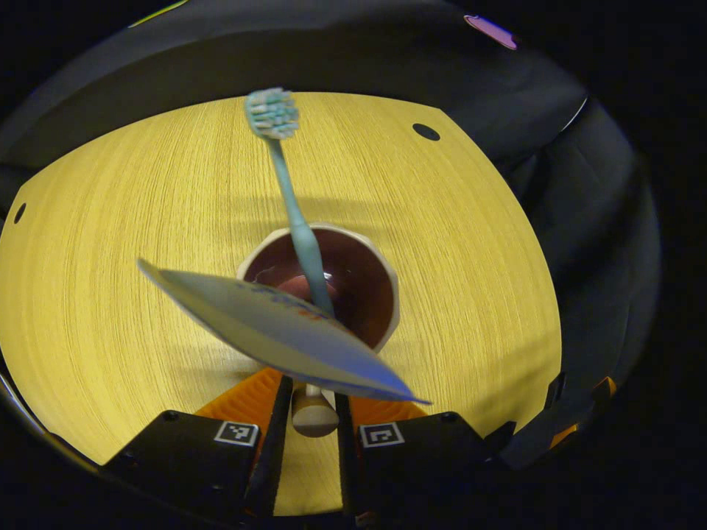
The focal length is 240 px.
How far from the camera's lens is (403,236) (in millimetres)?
287

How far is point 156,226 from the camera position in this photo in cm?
20.9

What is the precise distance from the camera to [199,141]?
0.249 metres

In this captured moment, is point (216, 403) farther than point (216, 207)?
No

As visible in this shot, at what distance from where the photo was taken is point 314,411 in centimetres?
9.4

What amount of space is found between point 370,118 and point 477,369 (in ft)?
1.494

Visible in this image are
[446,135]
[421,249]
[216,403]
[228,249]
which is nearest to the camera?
[216,403]

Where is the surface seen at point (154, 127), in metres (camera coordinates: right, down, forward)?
(-0.335, -0.288, 0.230)

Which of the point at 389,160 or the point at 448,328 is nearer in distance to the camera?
the point at 448,328

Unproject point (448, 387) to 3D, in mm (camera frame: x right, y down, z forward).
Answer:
(122, 166, 236)

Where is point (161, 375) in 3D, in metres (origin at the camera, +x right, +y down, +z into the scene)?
(-0.198, 0.135, 0.160)

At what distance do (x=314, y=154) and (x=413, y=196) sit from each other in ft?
0.496

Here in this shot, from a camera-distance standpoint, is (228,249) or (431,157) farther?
(431,157)

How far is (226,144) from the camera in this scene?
0.851 ft

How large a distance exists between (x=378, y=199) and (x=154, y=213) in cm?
29.4

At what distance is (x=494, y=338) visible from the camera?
0.274m

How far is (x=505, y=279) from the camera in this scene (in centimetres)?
31.5

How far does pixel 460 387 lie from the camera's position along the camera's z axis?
24.0cm

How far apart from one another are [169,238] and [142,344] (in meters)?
0.144

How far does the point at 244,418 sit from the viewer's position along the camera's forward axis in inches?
2.76

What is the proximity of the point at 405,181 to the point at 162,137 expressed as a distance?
401mm

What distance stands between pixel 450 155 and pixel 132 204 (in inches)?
20.26

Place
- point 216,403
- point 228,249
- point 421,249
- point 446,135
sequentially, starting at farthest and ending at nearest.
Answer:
point 446,135
point 421,249
point 228,249
point 216,403
